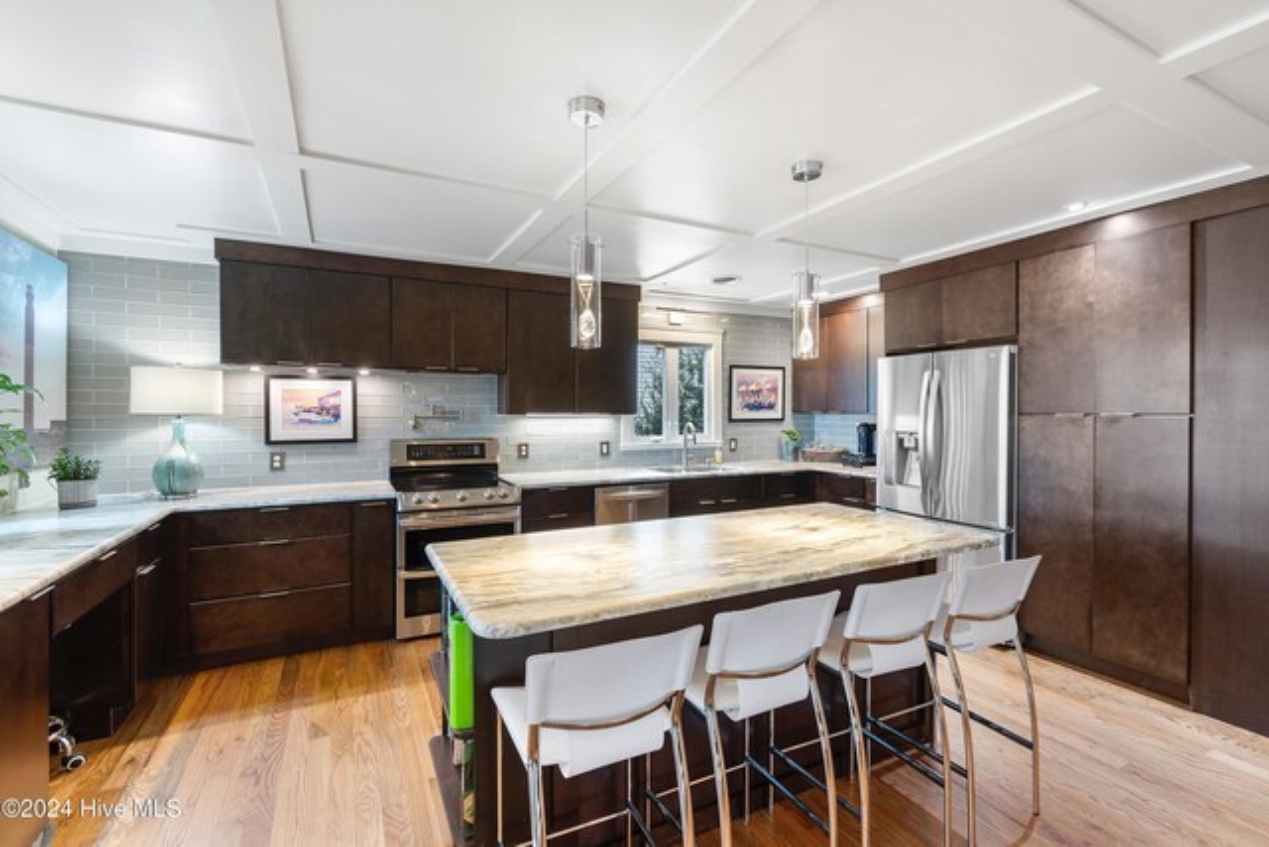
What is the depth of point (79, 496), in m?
3.04
